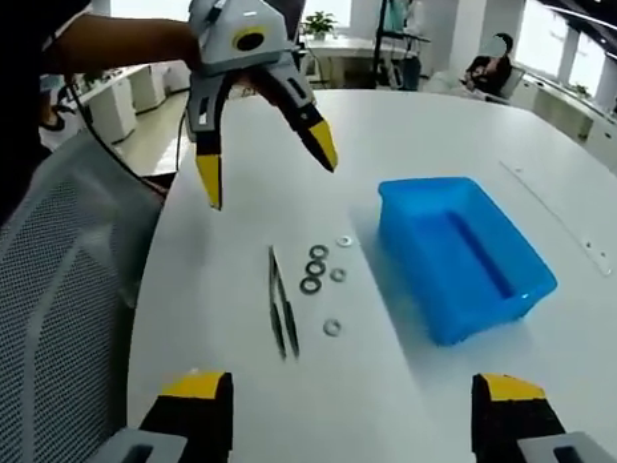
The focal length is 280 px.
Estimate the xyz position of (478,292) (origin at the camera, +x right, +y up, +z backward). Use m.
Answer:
(0.159, -0.057, -0.227)

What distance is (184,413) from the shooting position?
0.223 feet

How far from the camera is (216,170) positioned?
227 mm

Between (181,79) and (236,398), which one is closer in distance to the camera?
(236,398)

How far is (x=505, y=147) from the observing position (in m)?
0.491

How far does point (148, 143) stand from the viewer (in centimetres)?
244.9

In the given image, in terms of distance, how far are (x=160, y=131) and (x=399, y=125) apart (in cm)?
296.0

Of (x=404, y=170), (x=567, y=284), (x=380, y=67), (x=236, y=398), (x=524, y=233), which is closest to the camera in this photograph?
(x=236, y=398)

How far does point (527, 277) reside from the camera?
0.200m

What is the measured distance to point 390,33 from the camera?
57.97 inches

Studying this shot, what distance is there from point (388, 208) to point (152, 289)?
25.1cm

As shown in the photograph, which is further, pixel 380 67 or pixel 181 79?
pixel 181 79

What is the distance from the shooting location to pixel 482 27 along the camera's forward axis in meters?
2.526

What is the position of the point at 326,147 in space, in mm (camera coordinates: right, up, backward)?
(15, 78, -252)

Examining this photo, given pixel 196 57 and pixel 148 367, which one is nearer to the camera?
pixel 148 367

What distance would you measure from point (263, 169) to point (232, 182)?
2.04 inches

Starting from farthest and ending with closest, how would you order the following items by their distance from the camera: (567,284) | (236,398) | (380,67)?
(380,67)
(567,284)
(236,398)

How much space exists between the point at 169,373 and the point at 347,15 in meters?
4.288

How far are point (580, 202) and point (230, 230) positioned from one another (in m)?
0.602

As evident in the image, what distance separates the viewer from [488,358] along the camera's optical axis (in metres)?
0.181

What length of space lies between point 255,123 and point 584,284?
63.0cm

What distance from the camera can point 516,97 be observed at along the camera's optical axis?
226.2 centimetres

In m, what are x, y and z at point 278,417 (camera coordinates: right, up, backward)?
(-0.026, -0.127, -0.165)
